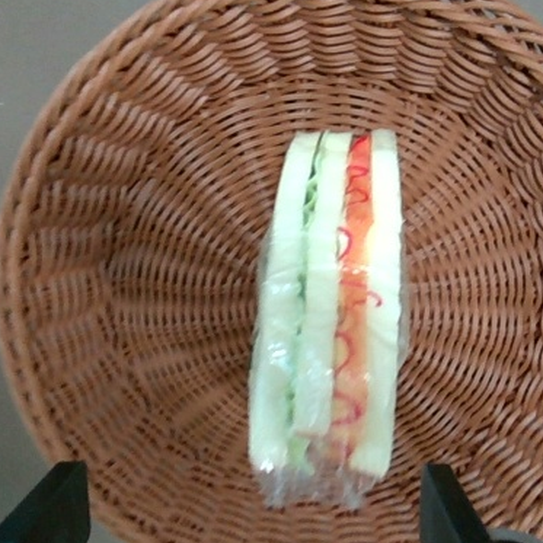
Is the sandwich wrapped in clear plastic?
Yes, it is wrapped in clear plastic.
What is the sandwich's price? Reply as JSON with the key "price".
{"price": "can't tell from the photo"}
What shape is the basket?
The basket is round.
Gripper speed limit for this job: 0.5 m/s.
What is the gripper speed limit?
0.5 m/s
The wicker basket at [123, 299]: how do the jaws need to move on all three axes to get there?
79 mm left, 26 mm up and 136 mm forward, relative to the hand.
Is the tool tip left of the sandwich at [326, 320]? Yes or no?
yes
